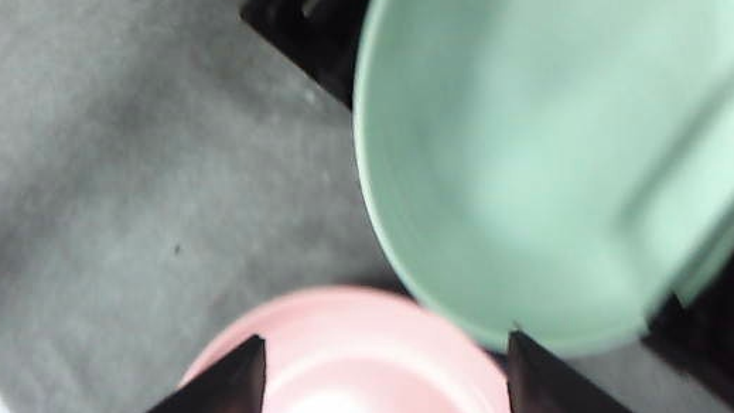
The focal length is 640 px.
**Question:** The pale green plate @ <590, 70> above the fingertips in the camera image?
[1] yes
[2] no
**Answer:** [1] yes

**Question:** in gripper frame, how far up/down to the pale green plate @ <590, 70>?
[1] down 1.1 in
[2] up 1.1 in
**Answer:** [2] up 1.1 in

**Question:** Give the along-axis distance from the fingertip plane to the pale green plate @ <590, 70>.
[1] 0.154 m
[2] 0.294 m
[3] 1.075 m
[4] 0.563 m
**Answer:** [1] 0.154 m

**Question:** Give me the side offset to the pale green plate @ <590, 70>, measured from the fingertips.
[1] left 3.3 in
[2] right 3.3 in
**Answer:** [2] right 3.3 in

